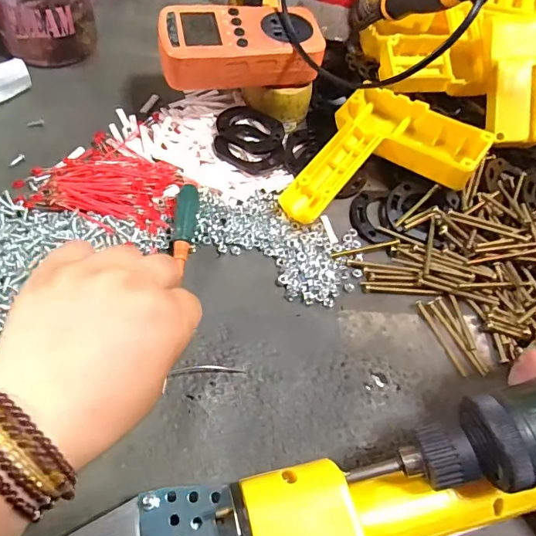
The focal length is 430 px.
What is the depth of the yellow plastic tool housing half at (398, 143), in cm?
33.6
